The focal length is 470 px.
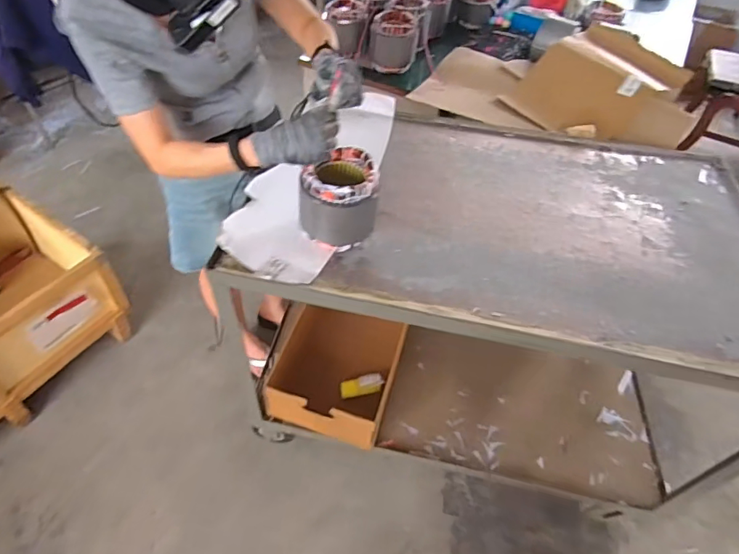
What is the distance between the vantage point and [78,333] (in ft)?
5.224

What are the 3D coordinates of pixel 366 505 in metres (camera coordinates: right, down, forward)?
(-0.015, 0.650, 1.472)

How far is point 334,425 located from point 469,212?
642 mm

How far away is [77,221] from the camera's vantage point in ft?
7.917

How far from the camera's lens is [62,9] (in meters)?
0.673

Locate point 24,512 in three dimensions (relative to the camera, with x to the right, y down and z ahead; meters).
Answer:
(-1.012, 0.677, 1.426)

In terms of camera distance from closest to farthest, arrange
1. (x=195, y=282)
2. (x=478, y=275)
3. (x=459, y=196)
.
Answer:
(x=478, y=275) < (x=459, y=196) < (x=195, y=282)

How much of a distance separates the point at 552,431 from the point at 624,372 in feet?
1.119

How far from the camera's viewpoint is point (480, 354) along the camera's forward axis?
61.32 inches

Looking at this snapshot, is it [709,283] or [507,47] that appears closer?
[709,283]

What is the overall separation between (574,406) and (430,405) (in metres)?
0.428

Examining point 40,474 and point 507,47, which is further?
point 507,47

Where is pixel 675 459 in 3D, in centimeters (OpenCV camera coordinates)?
(95.3, 55.5, 162.7)

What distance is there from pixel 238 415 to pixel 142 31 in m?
1.167

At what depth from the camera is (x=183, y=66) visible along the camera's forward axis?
2.663ft

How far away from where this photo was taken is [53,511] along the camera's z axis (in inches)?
56.46

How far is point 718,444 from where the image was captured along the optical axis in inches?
71.54

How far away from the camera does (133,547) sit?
54.85 inches

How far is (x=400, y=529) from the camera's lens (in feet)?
4.744

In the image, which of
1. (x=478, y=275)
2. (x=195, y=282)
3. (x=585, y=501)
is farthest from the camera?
(x=195, y=282)

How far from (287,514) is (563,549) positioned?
792mm

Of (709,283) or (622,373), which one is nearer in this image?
(709,283)

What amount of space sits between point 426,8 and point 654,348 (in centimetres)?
138.4
